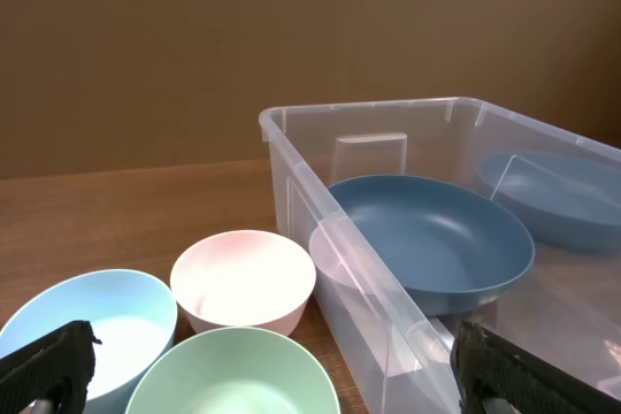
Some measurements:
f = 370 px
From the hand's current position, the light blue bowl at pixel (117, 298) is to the left.
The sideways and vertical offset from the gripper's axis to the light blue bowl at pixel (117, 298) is 13.3 centimeters left and 13.4 centimeters down.
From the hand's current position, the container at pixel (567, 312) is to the right.
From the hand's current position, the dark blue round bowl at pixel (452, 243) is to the right.
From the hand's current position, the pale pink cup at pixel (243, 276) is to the left.
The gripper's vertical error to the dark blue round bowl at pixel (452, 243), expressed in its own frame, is 12.4 centimeters down.
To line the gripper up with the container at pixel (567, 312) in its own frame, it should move 26.2 centimeters right and 15.7 centimeters down.
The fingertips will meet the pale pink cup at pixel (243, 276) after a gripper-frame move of 3.2 centimeters left, 14.4 centimeters down and 22.2 centimeters forward.
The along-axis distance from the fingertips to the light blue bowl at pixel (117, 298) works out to 17.7 centimeters.
